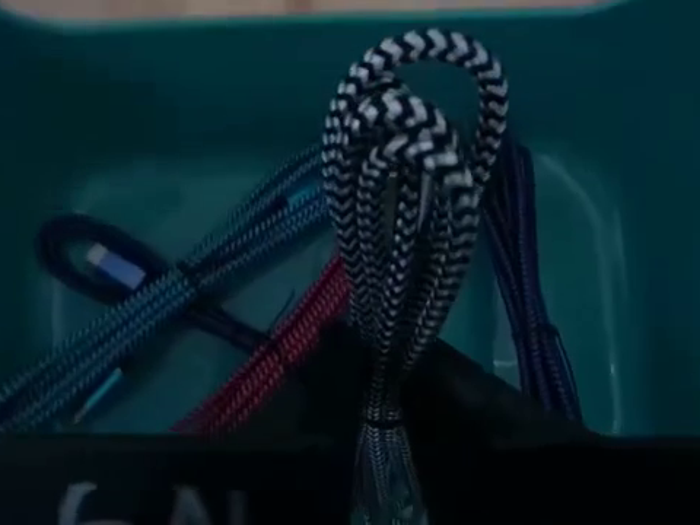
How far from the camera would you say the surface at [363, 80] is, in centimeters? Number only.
7.3
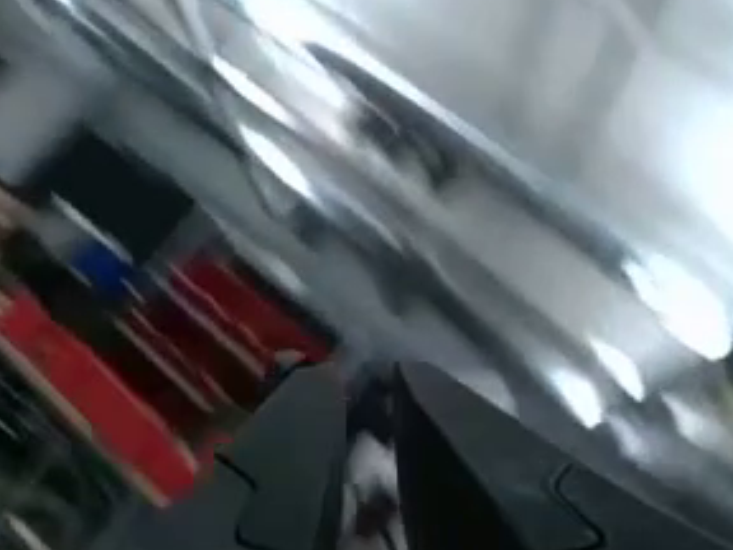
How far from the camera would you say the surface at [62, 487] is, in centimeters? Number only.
376.6
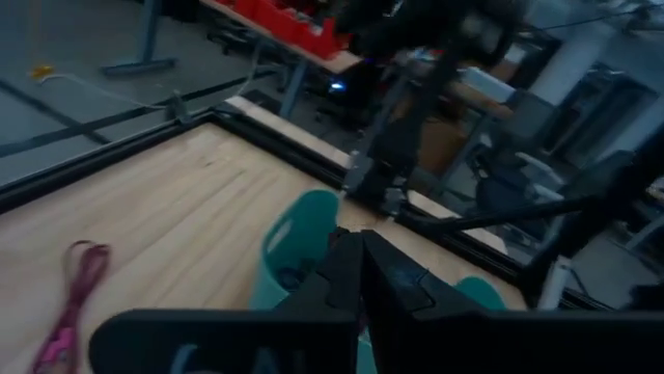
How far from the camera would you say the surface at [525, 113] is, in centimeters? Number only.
281.5
